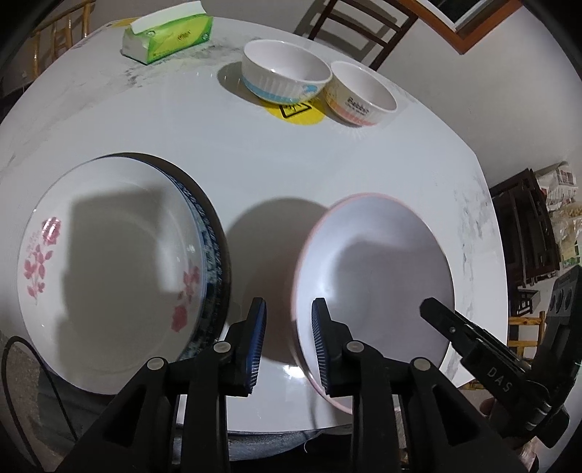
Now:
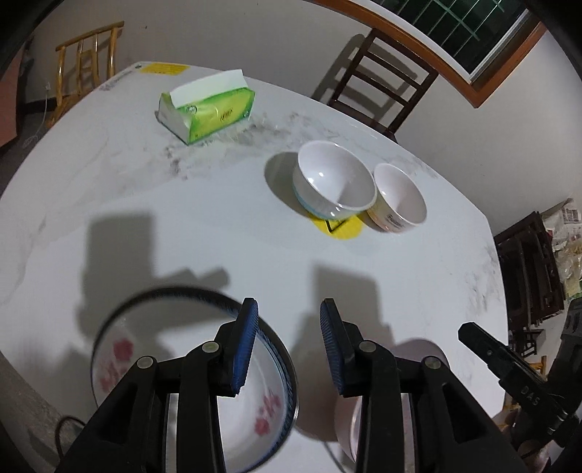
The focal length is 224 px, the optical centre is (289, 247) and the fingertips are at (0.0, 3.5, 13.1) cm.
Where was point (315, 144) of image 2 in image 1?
[264, 42]
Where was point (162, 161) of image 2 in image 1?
[121, 79]
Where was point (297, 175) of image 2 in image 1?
[244, 62]
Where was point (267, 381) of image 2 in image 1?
[188, 252]
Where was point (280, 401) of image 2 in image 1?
[199, 275]
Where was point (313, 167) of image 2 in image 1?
[261, 57]
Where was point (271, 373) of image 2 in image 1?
[193, 244]
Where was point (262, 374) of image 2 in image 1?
[185, 246]
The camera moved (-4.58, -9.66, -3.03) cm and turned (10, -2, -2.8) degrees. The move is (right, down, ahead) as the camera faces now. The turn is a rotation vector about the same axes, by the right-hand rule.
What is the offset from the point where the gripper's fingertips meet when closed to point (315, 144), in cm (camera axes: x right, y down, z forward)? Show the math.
Match in image 1: (264, 42)
Lens distortion: too large to triangulate
Estimated depth ~ 27.7 cm
Right of the camera ~ 3.4 cm
Down from the camera ~ -13.9 cm
From the fingertips = (right, down, depth) - fingertips = (3.4, -13.9, 27.7) - (0.0, 3.5, 13.1) = (3.4, -17.4, 14.6) cm
Would the fingertips close on that exact spot? no
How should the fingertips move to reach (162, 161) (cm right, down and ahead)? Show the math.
Match in image 1: (121, 79)
Lens distortion: too large to triangulate
Estimated depth ~ 26.0 cm
Right of the camera ~ -17.8 cm
Down from the camera ~ -12.1 cm
From the fingertips = (right, down, depth) - fingertips = (-17.8, -12.1, 26.0) - (0.0, 3.5, 13.1) = (-17.8, -15.6, 12.9) cm
Would the fingertips close on that exact spot? no
